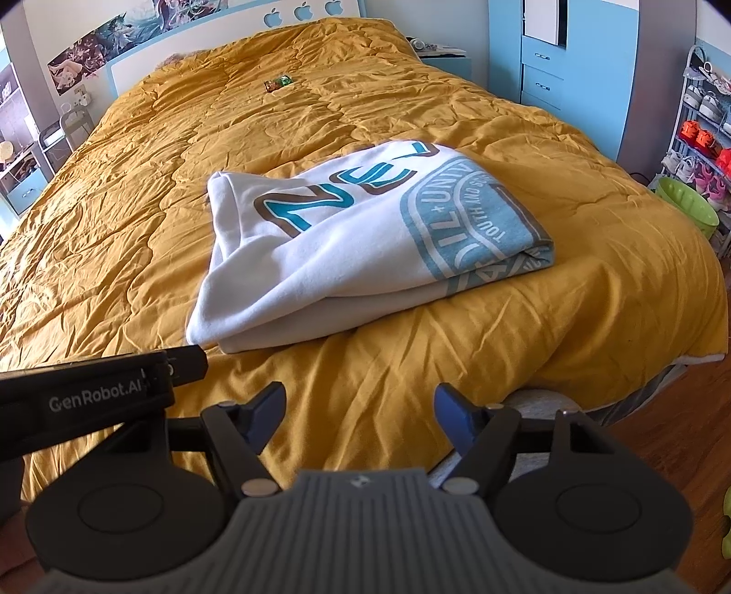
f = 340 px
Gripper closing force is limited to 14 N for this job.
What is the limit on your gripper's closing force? The closing force is limited to 14 N.
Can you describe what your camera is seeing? A black gripper is held over a bed with a mustard-yellow cover, where a folded white garment with blue and brown printing lies, with blue cabinets and a shoe rack in the background.
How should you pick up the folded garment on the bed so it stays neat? Grip it gently through all of its layers and lift slowly, keeping it level so it doesn't unfold.
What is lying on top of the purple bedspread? The bedspread is mustard yellow, not purple; a folded garment lies on it.
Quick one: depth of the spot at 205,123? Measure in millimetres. Roughly 833 mm.
